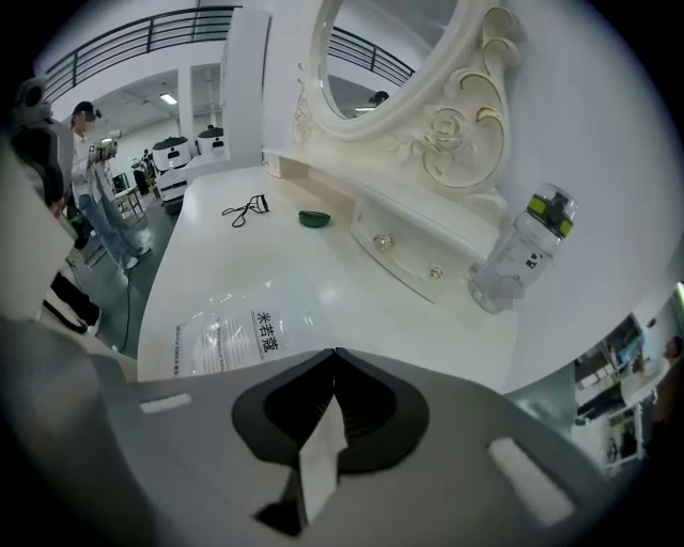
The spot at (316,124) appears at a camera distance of 39.1 cm.
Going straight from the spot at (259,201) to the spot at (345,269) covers 27.3 cm.
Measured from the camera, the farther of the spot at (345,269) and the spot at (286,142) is the spot at (286,142).
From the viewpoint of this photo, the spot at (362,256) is 22.7 cm away.
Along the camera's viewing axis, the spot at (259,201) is 32.7 cm out.
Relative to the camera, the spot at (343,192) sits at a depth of 41.0 cm.
